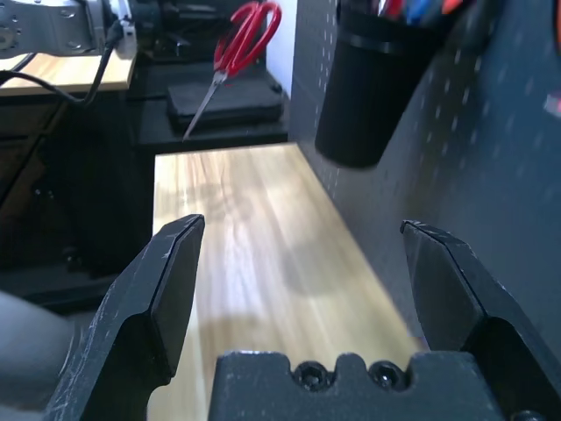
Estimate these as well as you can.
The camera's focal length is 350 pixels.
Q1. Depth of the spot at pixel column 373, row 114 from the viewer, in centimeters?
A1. Estimated at 26cm.

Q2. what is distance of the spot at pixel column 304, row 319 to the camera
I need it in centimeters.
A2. 41cm, roughly.

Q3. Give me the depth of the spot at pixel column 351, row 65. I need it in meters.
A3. I'd estimate 0.25m.

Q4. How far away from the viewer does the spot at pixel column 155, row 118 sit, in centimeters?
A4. Roughly 105cm.

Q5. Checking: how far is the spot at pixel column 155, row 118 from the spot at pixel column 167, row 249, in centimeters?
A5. I get 104cm.

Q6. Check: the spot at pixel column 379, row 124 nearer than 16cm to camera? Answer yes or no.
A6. no

